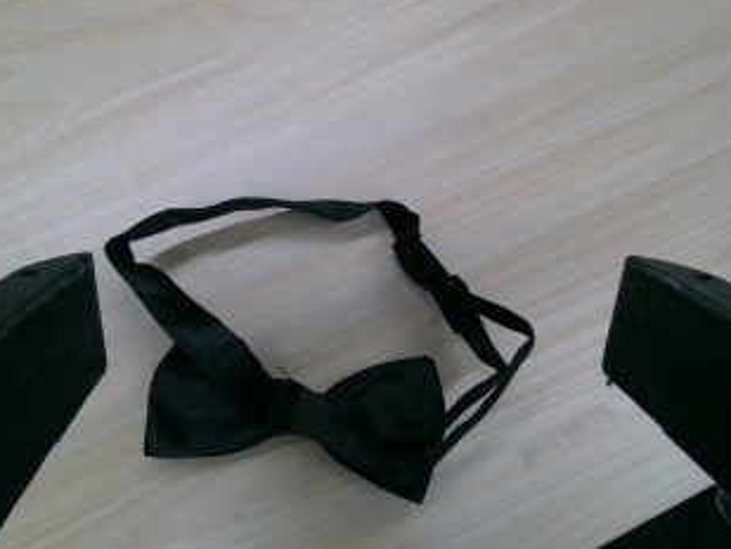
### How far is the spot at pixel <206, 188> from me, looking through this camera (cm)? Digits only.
19.6

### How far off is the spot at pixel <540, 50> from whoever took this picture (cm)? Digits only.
22.5

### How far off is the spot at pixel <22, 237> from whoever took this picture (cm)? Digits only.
18.4

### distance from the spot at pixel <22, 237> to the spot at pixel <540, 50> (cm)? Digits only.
22.5

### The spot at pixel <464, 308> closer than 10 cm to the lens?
No.

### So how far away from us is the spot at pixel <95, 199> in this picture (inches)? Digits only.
7.5

